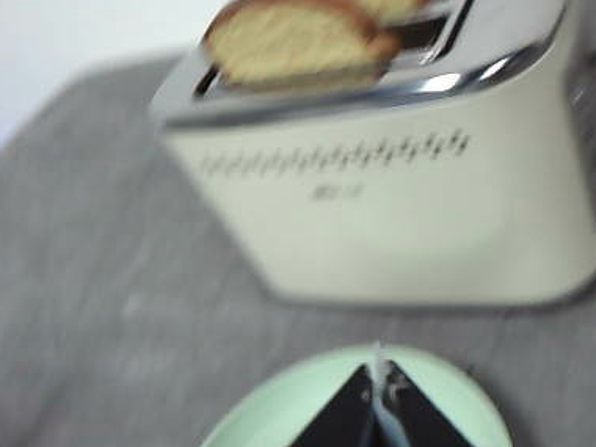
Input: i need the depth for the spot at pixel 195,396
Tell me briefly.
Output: From where the picture was taken, the spot at pixel 195,396 is about 50.4 centimetres away.
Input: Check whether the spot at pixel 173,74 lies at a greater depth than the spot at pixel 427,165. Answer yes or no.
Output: Yes.
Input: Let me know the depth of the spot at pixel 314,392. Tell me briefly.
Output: Measured from the camera, the spot at pixel 314,392 is 43.7 centimetres away.
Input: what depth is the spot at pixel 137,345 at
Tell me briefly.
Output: From where the picture was taken, the spot at pixel 137,345 is about 57.5 centimetres away.
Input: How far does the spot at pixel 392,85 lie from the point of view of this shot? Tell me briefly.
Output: The camera is separated from the spot at pixel 392,85 by 33.5 centimetres.
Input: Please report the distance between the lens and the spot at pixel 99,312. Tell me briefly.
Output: The depth of the spot at pixel 99,312 is 63.0 centimetres.
